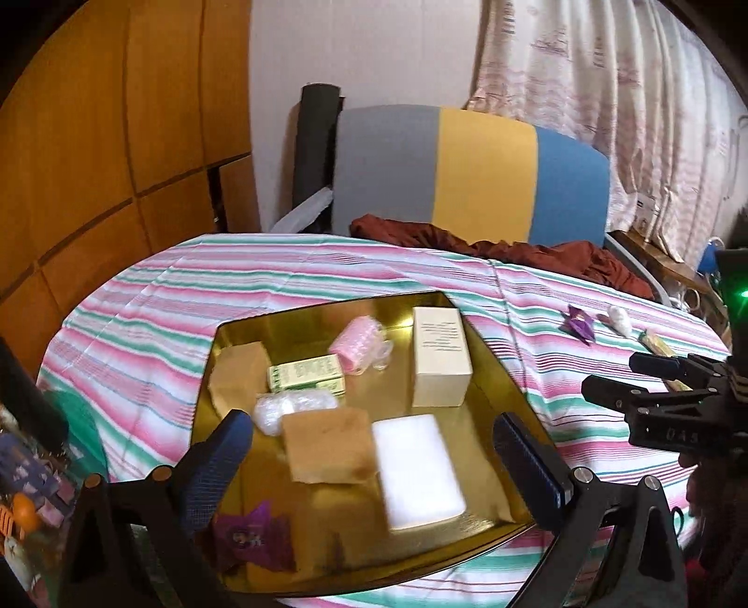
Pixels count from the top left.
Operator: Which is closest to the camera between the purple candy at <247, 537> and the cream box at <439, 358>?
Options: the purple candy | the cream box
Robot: the purple candy
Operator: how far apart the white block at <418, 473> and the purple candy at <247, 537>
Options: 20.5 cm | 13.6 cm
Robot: 13.6 cm
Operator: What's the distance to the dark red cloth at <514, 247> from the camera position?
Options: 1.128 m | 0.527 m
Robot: 0.527 m
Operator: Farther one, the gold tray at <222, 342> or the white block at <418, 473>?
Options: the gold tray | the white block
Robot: the gold tray
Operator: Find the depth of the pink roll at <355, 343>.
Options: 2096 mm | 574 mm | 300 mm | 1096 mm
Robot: 300 mm
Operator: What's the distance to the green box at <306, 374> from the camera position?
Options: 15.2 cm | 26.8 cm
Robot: 26.8 cm
